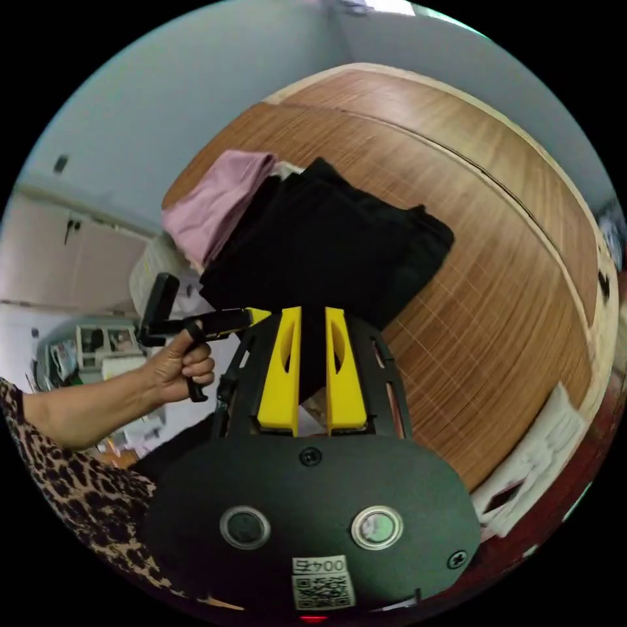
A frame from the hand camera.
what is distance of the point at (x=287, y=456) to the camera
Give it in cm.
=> Estimated at 4.5 cm.
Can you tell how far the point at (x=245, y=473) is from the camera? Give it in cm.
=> 4.0 cm or so.
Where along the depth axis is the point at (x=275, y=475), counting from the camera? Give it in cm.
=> Depth: 4.0 cm.
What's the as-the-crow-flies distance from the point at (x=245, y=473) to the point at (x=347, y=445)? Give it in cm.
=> About 3.2 cm, straight-line.
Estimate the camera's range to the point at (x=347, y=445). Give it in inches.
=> It's roughly 1.9 in from the lens.
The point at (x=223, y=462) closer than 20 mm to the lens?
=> No.
